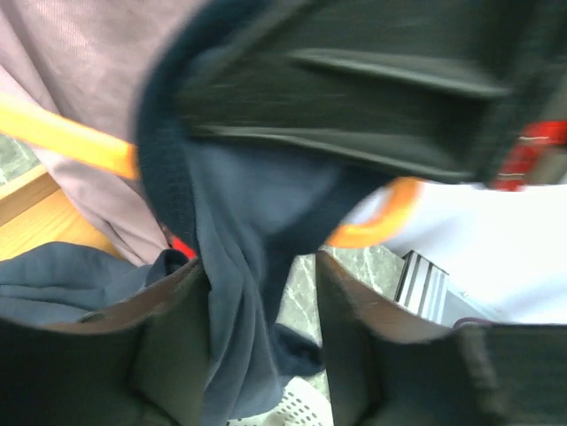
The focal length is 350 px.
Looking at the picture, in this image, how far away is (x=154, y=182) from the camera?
0.336ft

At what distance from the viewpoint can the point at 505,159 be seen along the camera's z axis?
80 mm

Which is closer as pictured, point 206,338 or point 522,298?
point 206,338

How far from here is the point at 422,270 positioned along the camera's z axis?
2.316ft

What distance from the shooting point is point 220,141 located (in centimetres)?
9.9

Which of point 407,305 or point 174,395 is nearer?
point 174,395

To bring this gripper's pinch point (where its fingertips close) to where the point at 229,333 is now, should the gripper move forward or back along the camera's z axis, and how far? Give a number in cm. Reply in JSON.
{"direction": "back", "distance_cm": 2.3}

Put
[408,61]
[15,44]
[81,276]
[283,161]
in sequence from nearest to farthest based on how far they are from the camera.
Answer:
[408,61], [283,161], [15,44], [81,276]

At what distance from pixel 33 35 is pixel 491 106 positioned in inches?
12.94

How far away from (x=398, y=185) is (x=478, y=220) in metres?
0.589

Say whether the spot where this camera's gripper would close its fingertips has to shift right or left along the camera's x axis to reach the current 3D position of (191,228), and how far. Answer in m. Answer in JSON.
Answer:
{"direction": "left", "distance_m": 0.023}

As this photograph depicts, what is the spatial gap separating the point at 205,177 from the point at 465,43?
0.249 feet

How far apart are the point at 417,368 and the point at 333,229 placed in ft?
0.245

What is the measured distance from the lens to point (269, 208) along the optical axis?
4.60 inches

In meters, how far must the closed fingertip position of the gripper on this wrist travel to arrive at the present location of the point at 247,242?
0.028

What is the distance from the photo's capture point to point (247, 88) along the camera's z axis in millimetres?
88

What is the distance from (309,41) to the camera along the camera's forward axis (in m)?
0.081

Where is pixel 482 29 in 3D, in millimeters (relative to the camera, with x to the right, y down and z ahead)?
(44, -40, 75)

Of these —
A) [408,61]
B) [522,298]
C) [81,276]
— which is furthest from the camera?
[522,298]

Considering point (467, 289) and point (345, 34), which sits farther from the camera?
point (467, 289)

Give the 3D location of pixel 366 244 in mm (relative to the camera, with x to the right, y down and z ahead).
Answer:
(33, 12, 138)

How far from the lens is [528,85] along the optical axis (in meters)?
0.073

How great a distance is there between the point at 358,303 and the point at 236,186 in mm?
52

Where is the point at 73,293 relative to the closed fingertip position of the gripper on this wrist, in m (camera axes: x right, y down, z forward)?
(-0.213, 0.064, 0.211)

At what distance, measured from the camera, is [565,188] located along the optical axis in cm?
52.3

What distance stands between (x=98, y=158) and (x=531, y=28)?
11.5 centimetres

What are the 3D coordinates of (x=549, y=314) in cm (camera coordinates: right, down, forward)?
(52.7, 19.6, 67.5)
